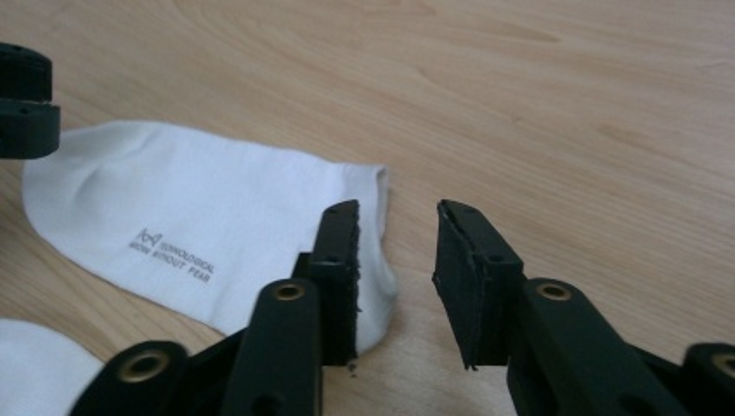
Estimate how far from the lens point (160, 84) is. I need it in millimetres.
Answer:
218 mm
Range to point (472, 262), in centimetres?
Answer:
7.9 cm
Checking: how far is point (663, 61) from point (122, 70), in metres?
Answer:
0.298 m
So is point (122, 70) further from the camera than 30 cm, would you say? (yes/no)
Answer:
No
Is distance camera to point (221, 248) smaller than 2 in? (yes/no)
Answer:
No
